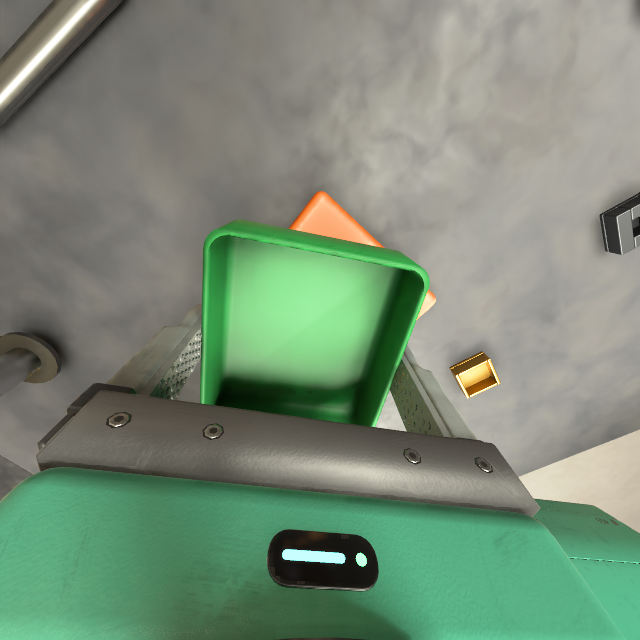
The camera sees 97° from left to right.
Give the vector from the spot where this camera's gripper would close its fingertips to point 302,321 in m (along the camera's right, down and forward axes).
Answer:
(-0.001, -0.009, 0.002)

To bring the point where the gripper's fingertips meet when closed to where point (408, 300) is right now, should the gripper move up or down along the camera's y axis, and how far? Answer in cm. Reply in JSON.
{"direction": "up", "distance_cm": 2.0}

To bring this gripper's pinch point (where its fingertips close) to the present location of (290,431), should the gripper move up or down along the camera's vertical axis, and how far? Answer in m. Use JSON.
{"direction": "down", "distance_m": 0.018}

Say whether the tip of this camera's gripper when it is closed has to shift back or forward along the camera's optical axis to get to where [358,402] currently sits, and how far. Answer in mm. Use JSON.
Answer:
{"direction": "forward", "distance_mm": 27}

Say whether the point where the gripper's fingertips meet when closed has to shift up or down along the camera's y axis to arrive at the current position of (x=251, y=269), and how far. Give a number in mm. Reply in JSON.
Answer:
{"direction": "up", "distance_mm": 37}

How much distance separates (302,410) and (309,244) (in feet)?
0.395

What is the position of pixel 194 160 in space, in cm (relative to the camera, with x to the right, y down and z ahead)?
(-8.5, -10.8, 18.9)

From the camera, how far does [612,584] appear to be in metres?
0.382

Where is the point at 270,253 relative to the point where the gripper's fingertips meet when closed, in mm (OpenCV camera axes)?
(-16, -45, -16)

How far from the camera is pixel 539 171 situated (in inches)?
7.93

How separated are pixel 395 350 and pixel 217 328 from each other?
3.76 inches

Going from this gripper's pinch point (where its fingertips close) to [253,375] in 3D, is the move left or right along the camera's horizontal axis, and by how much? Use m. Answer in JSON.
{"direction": "left", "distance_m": 0.033}

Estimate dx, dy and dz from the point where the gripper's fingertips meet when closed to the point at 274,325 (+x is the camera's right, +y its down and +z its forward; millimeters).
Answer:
(-17, -7, 3)

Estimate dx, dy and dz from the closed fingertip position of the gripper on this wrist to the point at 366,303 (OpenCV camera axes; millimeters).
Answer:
(37, -20, -1)

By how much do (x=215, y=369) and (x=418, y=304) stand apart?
11.7cm

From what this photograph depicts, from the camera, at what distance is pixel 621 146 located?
0.197 m

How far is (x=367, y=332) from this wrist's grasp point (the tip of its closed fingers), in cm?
4.0

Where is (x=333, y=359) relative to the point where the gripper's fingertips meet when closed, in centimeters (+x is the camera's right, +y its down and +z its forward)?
(1.8, 1.5, 1.5)

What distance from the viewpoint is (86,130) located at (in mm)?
180

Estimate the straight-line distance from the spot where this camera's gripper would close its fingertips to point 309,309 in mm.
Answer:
17
